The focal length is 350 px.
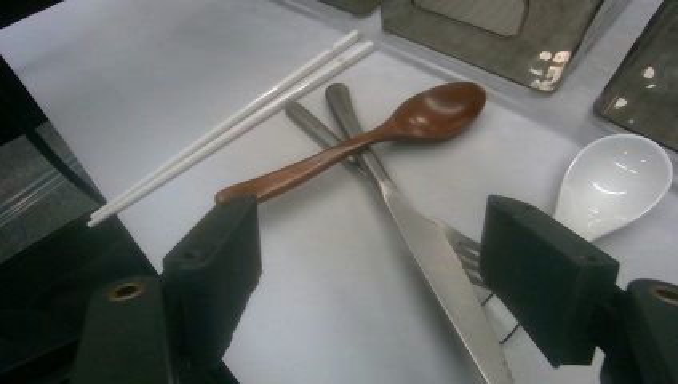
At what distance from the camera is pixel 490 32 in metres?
0.231

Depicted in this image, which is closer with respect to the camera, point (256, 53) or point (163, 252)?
point (163, 252)

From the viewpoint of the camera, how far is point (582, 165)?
0.621ft

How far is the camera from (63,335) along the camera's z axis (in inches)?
10.29

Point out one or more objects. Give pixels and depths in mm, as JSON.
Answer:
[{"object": "brown spoon", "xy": [376, 132], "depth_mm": 213}, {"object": "knife", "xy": [424, 258], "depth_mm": 168}]

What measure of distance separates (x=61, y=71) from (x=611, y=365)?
434mm

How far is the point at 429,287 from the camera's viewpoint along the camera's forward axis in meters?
0.178

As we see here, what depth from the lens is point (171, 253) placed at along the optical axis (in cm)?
7.1

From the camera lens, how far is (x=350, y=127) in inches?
9.17

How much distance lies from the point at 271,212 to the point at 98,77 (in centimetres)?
23.4

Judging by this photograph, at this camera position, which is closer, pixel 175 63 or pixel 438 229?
pixel 438 229

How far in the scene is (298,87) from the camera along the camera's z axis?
10.63 inches

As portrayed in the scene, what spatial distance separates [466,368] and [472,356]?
0.022 metres

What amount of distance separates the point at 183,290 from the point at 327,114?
0.204 meters

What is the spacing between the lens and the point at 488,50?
0.790 feet

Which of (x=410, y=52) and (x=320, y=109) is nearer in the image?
(x=320, y=109)

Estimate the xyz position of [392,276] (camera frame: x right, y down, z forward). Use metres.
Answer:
(0.029, 0.044, 0.184)

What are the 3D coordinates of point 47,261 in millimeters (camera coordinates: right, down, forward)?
(-281, 67, 333)
